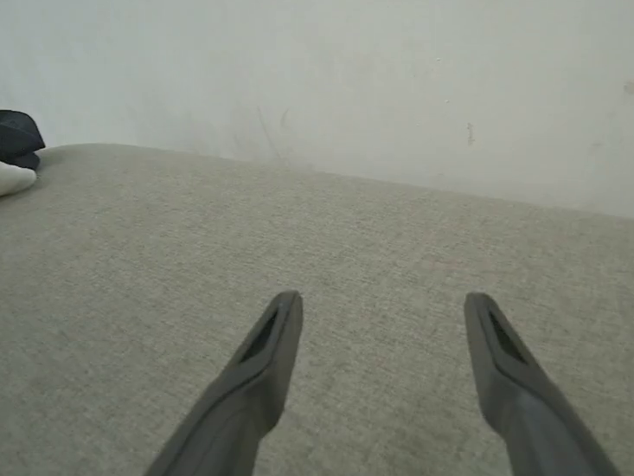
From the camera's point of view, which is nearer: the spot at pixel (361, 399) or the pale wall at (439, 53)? the spot at pixel (361, 399)
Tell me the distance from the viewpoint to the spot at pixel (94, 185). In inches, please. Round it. 15 inches
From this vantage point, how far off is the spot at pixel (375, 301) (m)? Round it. 0.18 metres
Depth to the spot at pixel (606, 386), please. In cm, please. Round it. 12 centimetres
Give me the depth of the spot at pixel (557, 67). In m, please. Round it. 0.30 metres
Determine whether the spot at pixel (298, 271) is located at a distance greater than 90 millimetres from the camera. yep
